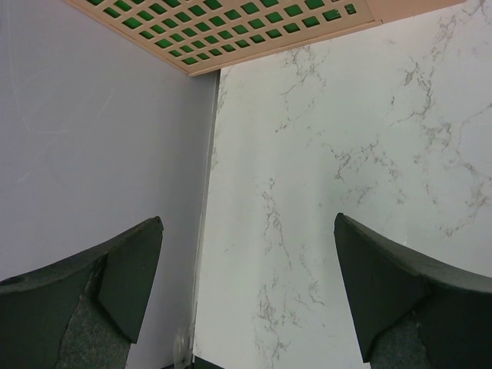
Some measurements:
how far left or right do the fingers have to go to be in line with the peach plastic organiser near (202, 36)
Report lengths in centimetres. Should be 5.0 cm left.
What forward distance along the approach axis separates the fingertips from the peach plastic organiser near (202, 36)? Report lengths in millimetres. The peach plastic organiser near (202, 36) is 254 mm ahead.
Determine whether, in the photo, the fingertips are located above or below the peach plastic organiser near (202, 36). In the photo, the fingertips are below the peach plastic organiser near (202, 36).
